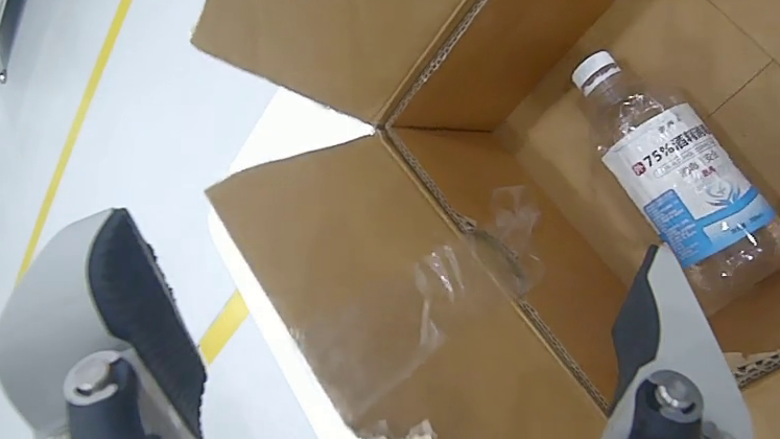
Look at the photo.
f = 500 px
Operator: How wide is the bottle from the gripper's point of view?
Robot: Approx. 64mm.
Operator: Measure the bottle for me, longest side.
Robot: Approx. 188mm.
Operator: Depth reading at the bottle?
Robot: Approx. 311mm.
